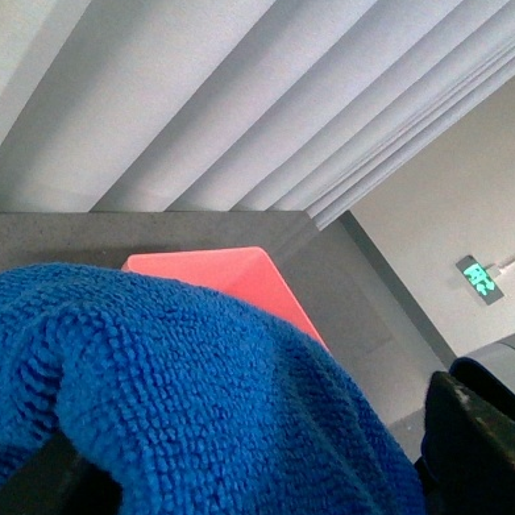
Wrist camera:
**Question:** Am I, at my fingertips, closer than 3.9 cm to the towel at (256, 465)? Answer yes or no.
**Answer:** yes

